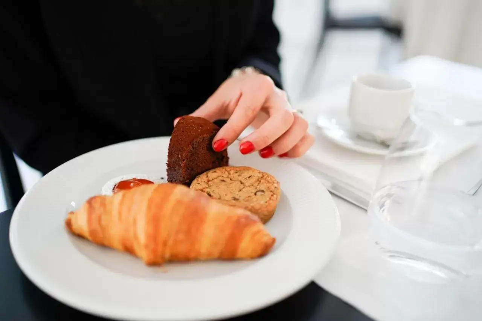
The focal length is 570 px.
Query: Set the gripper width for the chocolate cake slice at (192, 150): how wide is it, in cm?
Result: 5.3 centimetres
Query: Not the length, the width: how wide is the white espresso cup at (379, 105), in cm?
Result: 6.4 centimetres
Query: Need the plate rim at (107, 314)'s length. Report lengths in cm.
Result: 21.1 centimetres
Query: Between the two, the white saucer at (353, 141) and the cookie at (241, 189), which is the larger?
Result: The white saucer
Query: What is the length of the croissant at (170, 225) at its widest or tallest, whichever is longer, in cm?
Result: 14.7 centimetres
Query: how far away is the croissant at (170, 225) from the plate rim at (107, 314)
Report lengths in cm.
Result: 7.6 centimetres
